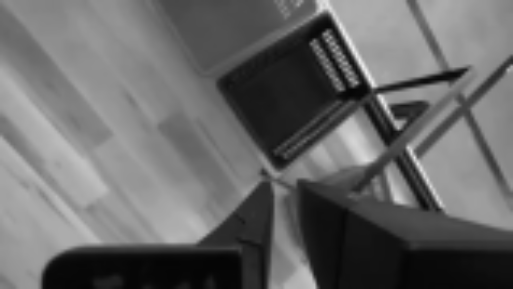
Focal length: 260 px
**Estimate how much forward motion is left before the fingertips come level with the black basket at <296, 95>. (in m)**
0.277 m

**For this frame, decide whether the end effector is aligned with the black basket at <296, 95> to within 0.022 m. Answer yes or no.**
no

